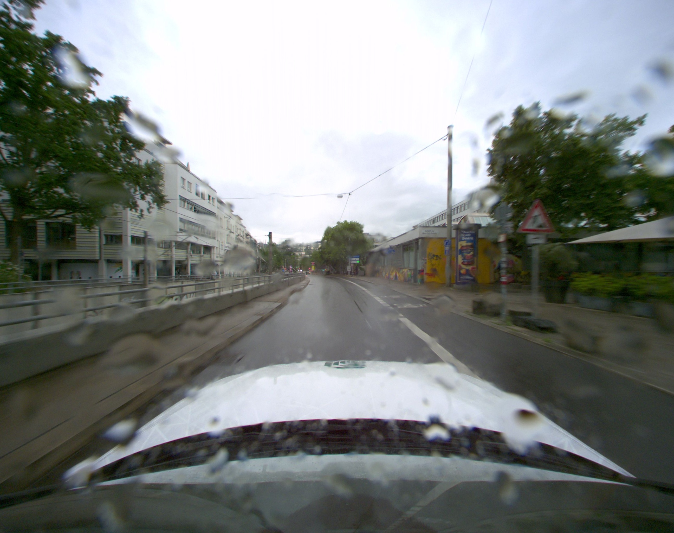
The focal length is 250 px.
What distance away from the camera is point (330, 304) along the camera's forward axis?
10.6 meters

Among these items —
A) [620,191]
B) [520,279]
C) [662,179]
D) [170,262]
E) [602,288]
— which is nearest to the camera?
[602,288]

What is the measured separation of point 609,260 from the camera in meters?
20.3

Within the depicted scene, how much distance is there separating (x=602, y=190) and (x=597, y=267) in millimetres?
10477

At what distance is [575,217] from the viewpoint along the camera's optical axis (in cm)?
1385

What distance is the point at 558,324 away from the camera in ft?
20.0

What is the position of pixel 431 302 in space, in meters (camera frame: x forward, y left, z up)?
(10.35, -3.69, -1.53)

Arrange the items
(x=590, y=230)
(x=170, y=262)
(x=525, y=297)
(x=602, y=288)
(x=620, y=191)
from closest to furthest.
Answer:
1. (x=602, y=288)
2. (x=525, y=297)
3. (x=620, y=191)
4. (x=590, y=230)
5. (x=170, y=262)

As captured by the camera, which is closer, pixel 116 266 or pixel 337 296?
pixel 337 296

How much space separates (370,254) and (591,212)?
1791 inches

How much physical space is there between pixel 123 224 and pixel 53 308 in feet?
77.9

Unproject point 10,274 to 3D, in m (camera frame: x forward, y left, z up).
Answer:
(16.32, 21.44, -0.61)

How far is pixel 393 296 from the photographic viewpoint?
13.2m

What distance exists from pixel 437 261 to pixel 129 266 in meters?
34.4

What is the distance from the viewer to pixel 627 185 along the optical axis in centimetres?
1388

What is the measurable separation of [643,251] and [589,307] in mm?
19784

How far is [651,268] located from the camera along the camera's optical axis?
66.7 ft

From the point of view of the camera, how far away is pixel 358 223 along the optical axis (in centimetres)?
6232

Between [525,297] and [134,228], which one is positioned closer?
[525,297]

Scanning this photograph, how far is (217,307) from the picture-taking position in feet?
26.2

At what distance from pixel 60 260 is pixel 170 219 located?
41.9 feet

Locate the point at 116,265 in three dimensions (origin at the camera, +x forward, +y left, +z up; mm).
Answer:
(31554, 28234, -80)

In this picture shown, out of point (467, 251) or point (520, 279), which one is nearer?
point (467, 251)
